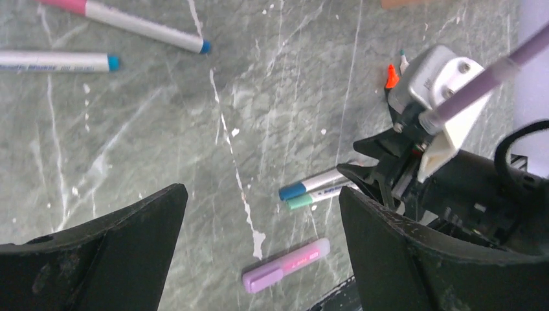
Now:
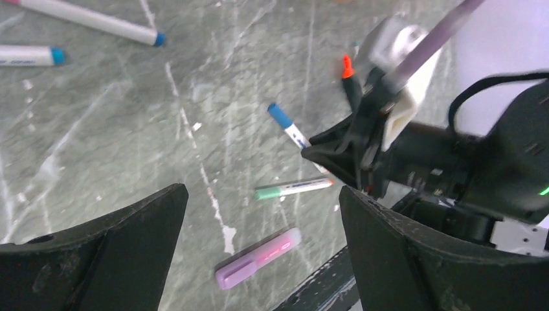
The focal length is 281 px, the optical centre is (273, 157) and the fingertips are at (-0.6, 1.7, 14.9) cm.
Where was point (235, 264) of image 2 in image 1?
[263, 269]
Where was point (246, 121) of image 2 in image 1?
[284, 129]
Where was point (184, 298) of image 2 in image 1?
[211, 296]
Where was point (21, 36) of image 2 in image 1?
[83, 44]
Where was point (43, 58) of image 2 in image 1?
[101, 64]
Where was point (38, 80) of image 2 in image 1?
[95, 84]
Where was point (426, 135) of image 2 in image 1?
[470, 169]
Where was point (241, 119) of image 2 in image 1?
[279, 127]
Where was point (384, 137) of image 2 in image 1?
[420, 170]
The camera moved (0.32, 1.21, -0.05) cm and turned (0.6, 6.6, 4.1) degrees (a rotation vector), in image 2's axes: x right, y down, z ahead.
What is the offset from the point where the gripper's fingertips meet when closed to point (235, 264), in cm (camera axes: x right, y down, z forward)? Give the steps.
Match in image 1: (263, 269)
Lens distortion: small
Corrected for the turn = (263, 269) rotated by (-0.6, -6.6, -4.1) degrees = (239, 275)
Disparity in y = 275 − 264 = 11 px
Pixels from centre = 275 − 157 = 118 px
Depth = (focal length × move down − pixels from centre × move ahead) / disparity = (281 × 1.21 − 118 × (-0.05)) / 11 = (340.01 − (-5.9)) / 11 = 345.91 / 11 = 31.4 cm
Right of the camera = (x − centre x) × depth / focal length = (235 − 273) × 31.4 / 281 = -4.2 cm
Down from the camera = (y − centre y) × depth / focal length = (264 − 157) × 31.4 / 281 = 12.0 cm
From the fingertips = (right, down, depth) − fingertips = (-4.2, 12.0, 31.4) − (-0.6, 1.7, 14.9) = (-3.6, 10.3, 16.5) cm
Between the fingers? no
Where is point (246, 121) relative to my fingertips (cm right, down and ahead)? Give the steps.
Match in image 1: (284, 129)
Lens distortion: small
Corrected for the turn = (284, 129) rotated by (-0.6, -6.6, -4.1) degrees = (250, 132)
Disparity in y = 132 − 121 = 11 px
Pixels from centre = 132 − 157 = -25 px
Depth = (focal length × move down − pixels from centre × move ahead) / disparity = (281 × 1.21 − (-25) × (-0.05)) / 11 = (340.01 − 1.25) / 11 = 338.76 / 11 = 30.8 cm
Right of the camera = (x − centre x) × depth / focal length = (246 − 273) × 30.8 / 281 = -3.0 cm
Down from the camera = (y − centre y) × depth / focal length = (121 − 157) × 30.8 / 281 = -3.9 cm
From the fingertips = (right, down, depth) − fingertips = (-3.0, -3.9, 30.8) − (-0.6, 1.7, 14.9) = (-2.4, -5.6, 15.9) cm
Between the fingers? no
